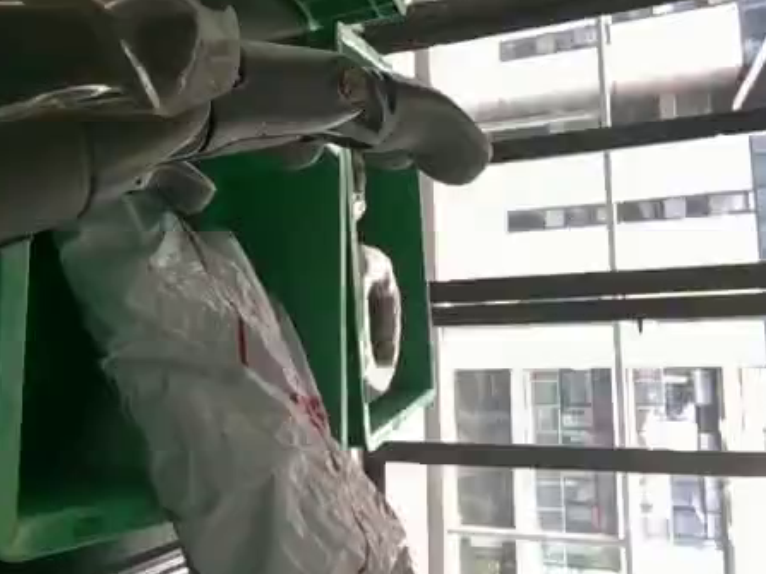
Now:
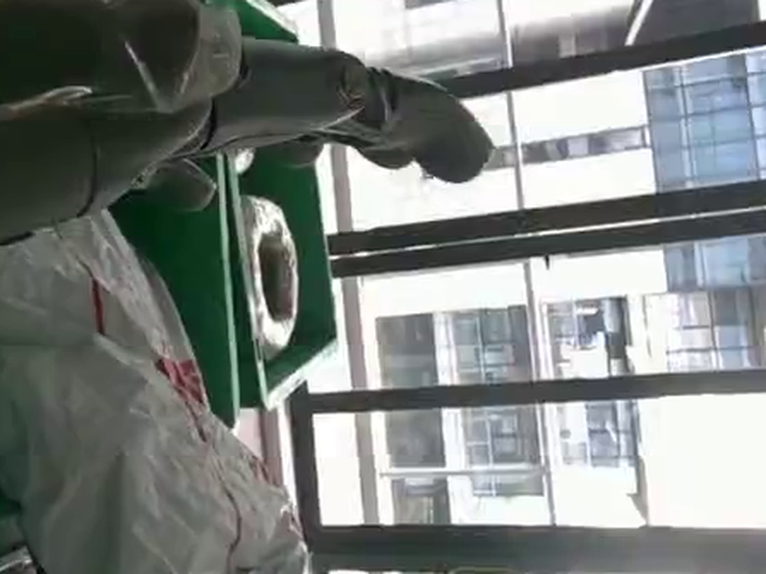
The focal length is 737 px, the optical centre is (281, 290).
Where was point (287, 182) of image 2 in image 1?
[395, 233]
